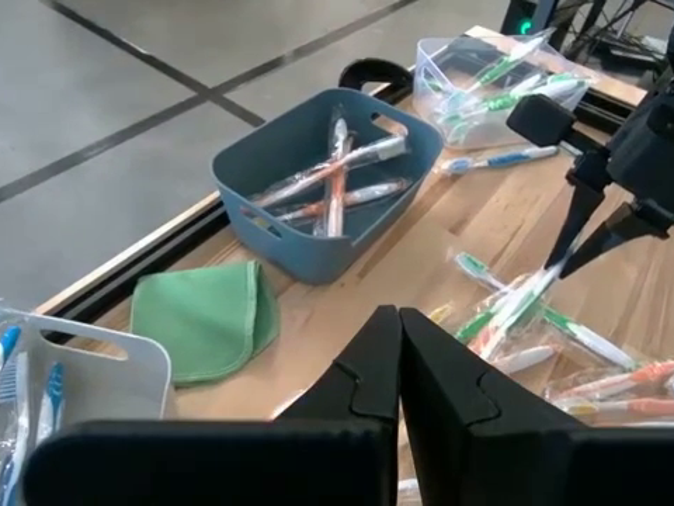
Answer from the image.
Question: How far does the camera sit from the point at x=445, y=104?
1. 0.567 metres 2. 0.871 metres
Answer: 1

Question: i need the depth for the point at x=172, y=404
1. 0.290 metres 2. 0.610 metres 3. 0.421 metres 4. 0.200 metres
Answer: 1

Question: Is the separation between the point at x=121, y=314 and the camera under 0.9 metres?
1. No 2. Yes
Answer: 2

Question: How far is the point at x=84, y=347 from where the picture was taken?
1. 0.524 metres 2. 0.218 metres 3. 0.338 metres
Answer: 3

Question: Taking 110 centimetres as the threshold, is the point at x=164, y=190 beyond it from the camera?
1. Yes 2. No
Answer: 1

